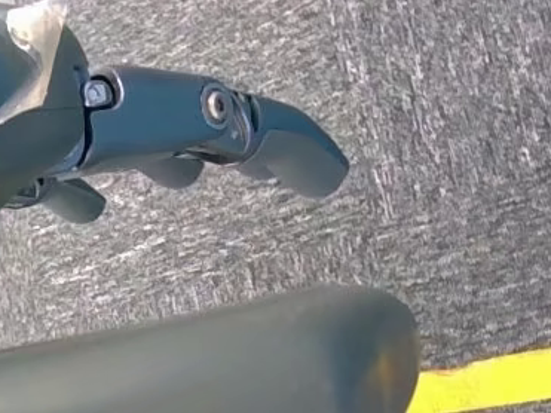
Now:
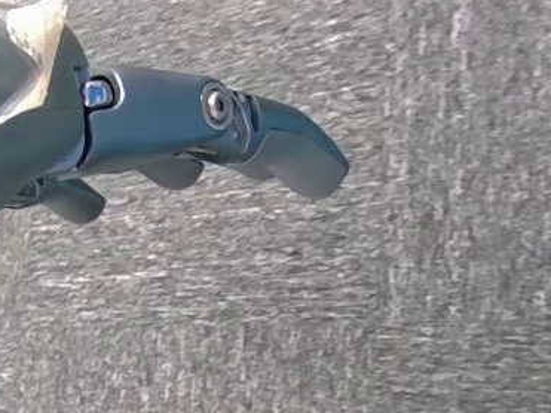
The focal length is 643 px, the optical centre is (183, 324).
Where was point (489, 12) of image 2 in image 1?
out of view
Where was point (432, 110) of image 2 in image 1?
[375, 6]
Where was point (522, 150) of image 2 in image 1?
[472, 16]
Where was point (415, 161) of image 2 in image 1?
[371, 59]
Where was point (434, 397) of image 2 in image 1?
[446, 280]
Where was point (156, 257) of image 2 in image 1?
[152, 226]
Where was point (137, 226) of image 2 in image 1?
[127, 202]
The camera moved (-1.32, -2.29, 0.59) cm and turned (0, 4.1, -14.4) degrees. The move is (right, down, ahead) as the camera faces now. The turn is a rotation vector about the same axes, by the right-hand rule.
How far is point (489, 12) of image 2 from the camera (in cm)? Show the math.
Match in image 1: out of view, so can't triangulate
Depth by eye ~ 28.4 cm
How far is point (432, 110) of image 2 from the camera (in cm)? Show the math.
Match in image 1: (375, 6)
Lens distortion: small
Corrected for the turn = (375, 6) rotated by (0, -4.1, 14.4) degrees = (397, 64)
Disparity in y = 64 - 110 = -46 px
Pixels from centre = 64 - 324 = -260 px
Depth = (focal length * move down - pixels from centre * move ahead) / disparity = (643 * (-2.29) - (-260) * 0.59) / (-46) = (-1472.47 - (-153.4)) / (-46) = -1319.07 / (-46) = 28.7 cm
